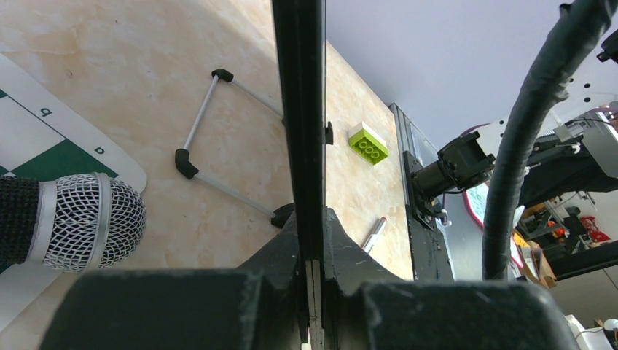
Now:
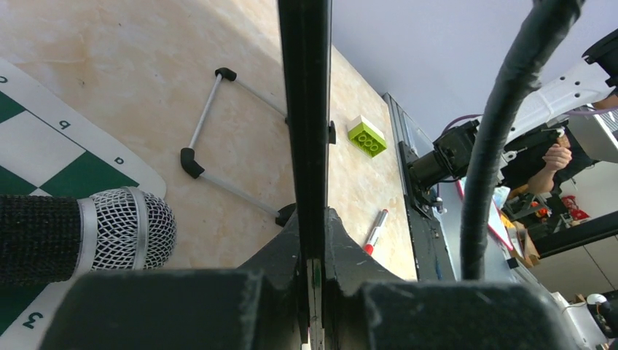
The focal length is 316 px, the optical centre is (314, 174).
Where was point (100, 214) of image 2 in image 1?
[60, 197]
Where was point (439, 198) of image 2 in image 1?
[443, 210]
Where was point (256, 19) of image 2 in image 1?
[260, 24]
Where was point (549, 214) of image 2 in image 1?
[566, 234]
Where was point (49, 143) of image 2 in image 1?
[28, 129]
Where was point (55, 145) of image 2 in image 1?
[33, 131]
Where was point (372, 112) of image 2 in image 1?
[376, 121]
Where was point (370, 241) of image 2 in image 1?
[365, 248]
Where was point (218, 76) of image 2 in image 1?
[215, 77]
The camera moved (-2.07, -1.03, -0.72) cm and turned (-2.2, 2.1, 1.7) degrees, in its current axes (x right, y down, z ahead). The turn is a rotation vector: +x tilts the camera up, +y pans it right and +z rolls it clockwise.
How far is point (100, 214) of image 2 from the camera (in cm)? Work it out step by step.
Same point in image 1: (60, 197)
Lens distortion: small
Without the rotation = (60, 197) rotated by (2.2, -2.1, -1.7) degrees = (42, 193)
Disparity in x = 42 - 100 = -58 px
Pixels from centre = 42 - 314 = -272 px
Depth = (focal length × move right - pixels from centre × move ahead) / disparity = (316 × (-2.07) - (-272) × (-0.72)) / (-58) = (-654.12 - 195.84) / (-58) = -849.96 / (-58) = 14.7 cm
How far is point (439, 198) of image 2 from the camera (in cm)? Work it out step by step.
Same point in image 1: (443, 210)
Lens distortion: small
Without the rotation = (443, 210) rotated by (2.2, -2.1, -1.7) degrees = (430, 194)
Disparity in x = 430 - 439 = -9 px, too small to triangulate
Depth by eye ≈ 67.1 cm
